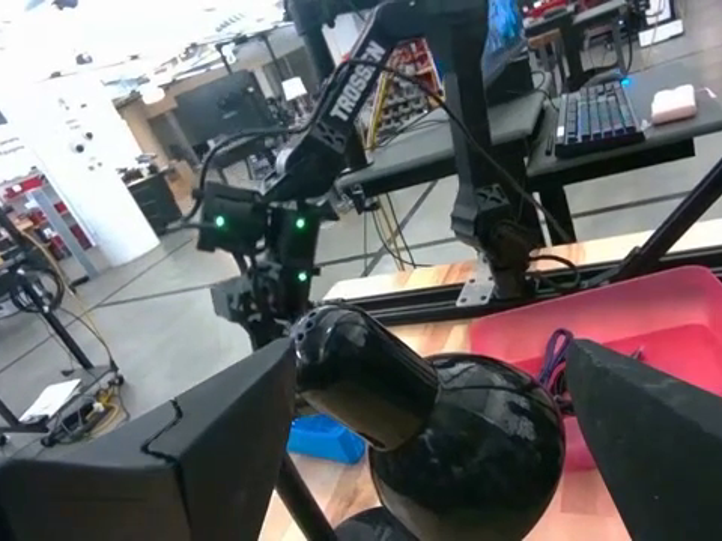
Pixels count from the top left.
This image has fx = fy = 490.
distance camera the surface at (103, 77)
Answer:
4.23 m
Compare the depth of the surface at (668, 395) and the surface at (615, 30). Which is farther?
Answer:
the surface at (615, 30)
Nearer to camera: the surface at (647, 341), or the surface at (68, 123)?
Answer:
the surface at (647, 341)
Estimate the camera's range to the surface at (289, 65).
Answer:
4.42 m
Checking: how far is the surface at (68, 123) from the surface at (289, 65)?
Answer:
1.88 m
Estimate the camera's range to the surface at (44, 149).
Answer:
3.91 m
Any idea how far the surface at (668, 395) is from the surface at (615, 30)?
Answer:
4.45 m
